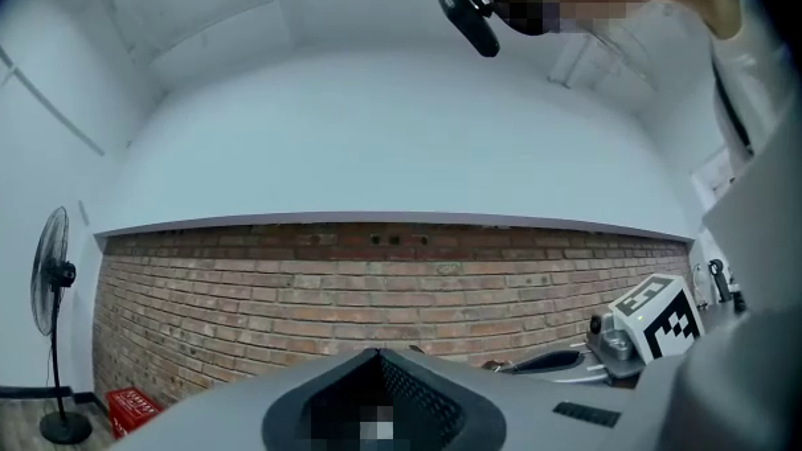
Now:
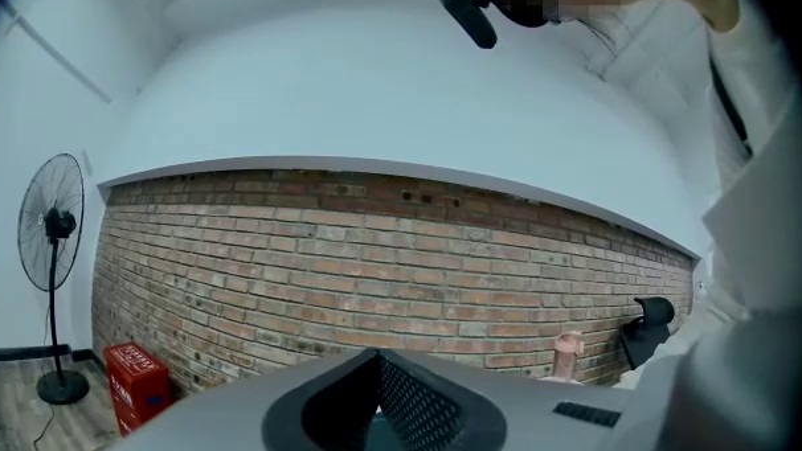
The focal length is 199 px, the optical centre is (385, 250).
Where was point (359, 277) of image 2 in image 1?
[336, 321]
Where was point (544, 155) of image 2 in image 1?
[507, 180]
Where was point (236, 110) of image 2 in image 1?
[215, 169]
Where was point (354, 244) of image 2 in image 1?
[328, 290]
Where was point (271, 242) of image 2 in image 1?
[254, 293]
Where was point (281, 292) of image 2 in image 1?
[265, 340]
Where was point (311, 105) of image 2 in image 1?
[281, 162]
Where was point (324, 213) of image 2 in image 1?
[300, 263]
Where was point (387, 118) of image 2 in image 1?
[349, 169]
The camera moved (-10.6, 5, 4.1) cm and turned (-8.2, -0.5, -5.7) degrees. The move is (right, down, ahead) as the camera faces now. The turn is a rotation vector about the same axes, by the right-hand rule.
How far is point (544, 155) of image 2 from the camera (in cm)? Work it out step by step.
Match in image 1: (507, 180)
Lens distortion: too large to triangulate
Depth: about 65.9 cm
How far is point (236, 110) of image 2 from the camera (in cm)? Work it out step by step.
Match in image 1: (215, 169)
Lens distortion: too large to triangulate
Depth: about 67.5 cm
